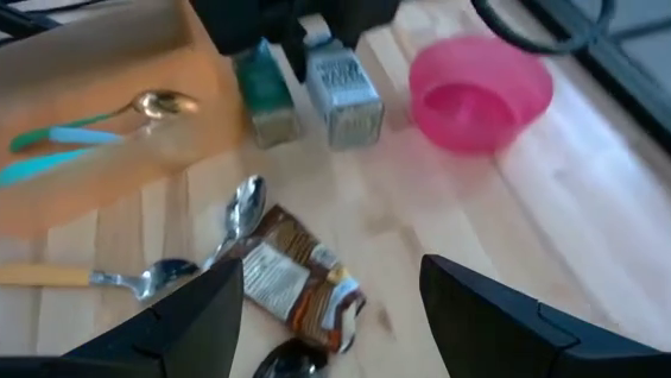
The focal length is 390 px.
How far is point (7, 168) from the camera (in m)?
0.364
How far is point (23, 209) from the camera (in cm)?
32.1
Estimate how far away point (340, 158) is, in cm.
35.6
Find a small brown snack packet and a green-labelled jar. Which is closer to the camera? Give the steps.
Small brown snack packet: pixel (304, 283), depth ≈ 27.6 cm
Green-labelled jar: pixel (264, 101), depth ≈ 34.2 cm
Compare the depths: 27.6 < 34.2
Closer: small brown snack packet
